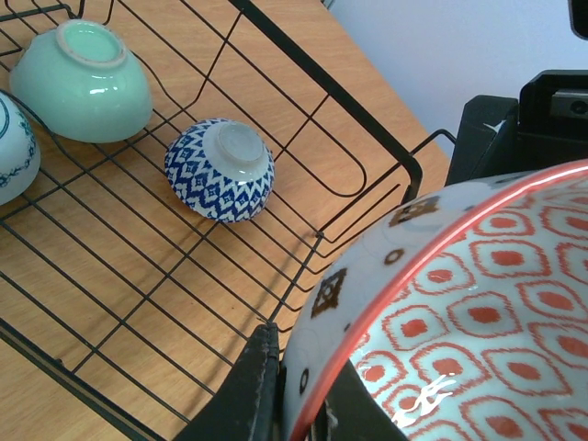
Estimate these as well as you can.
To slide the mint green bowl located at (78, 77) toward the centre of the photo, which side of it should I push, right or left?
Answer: left
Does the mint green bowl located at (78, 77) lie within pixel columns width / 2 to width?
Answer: no
